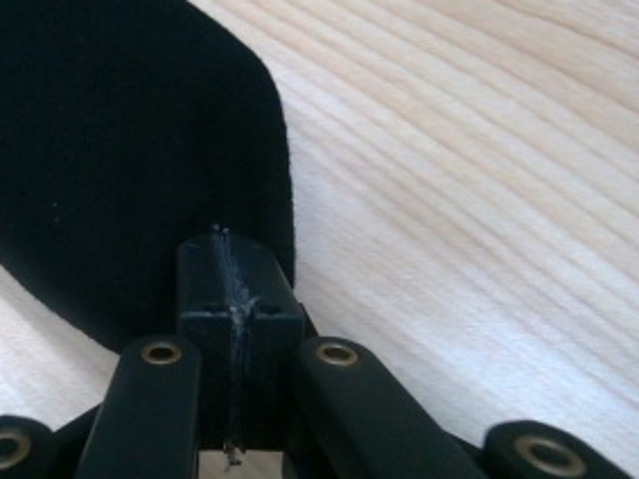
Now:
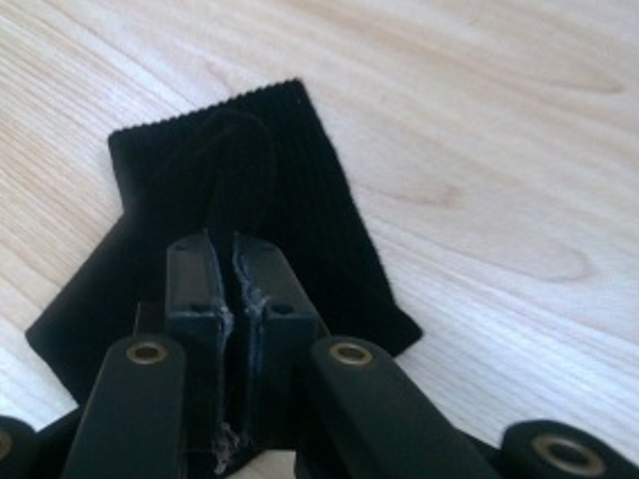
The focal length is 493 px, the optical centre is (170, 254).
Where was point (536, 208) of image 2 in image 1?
out of view
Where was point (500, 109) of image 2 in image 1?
out of view
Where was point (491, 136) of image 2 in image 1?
out of view
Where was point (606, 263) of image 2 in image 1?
out of view
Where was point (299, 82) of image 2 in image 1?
out of view
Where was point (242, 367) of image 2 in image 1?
on the gripper
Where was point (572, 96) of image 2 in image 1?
out of view
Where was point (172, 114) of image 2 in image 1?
out of view
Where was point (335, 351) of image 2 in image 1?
on the gripper
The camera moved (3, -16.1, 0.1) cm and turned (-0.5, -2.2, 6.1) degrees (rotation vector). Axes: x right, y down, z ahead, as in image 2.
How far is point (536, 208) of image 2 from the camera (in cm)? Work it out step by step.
Match in image 1: out of view, so can't triangulate
Depth by eye ≈ 15.4 cm
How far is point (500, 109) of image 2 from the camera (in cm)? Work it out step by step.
Match in image 1: out of view, so can't triangulate
Depth by eye ≈ 16.6 cm
